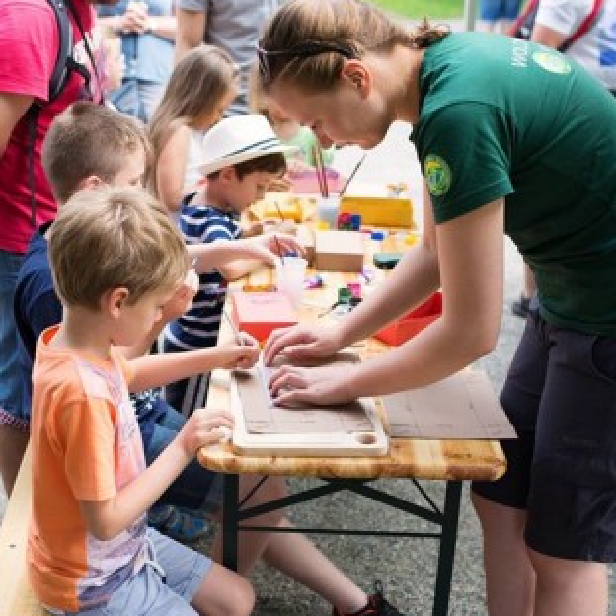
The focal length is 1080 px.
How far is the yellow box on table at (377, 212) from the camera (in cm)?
331.1
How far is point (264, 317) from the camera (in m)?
2.383
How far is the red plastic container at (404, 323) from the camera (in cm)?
232.8
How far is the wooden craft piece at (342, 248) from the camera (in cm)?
282.4
